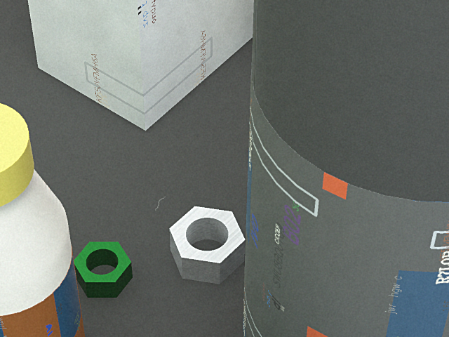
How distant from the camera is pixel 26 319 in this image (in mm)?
345

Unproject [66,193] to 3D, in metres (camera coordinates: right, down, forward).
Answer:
(-0.065, 0.010, 0.474)

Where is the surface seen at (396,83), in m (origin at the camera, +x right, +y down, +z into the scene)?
(0.036, -0.018, 0.244)

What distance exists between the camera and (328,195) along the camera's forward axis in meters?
0.280

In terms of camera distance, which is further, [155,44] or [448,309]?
[155,44]

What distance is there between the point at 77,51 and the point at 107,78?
0.018 meters

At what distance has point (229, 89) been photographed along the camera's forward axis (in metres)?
0.516

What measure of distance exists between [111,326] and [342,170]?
18.4 cm

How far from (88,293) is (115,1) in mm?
114

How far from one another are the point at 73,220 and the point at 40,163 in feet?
0.115

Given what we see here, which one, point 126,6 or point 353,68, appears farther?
point 126,6

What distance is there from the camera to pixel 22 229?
12.82 inches

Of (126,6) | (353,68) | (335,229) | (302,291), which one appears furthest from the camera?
(126,6)

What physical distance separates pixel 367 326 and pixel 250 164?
54 millimetres

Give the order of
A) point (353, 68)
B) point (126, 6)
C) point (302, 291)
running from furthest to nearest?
point (126, 6)
point (302, 291)
point (353, 68)

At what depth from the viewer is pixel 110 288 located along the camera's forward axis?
0.435 metres

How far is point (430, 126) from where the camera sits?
25.0cm

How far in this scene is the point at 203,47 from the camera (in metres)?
0.504

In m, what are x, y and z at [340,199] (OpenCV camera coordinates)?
(0.028, 0.007, 0.278)

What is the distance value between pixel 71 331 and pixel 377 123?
0.507 feet

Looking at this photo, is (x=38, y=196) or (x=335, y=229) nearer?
(x=335, y=229)

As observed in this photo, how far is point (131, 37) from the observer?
461 millimetres

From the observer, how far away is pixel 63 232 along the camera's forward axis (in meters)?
0.342
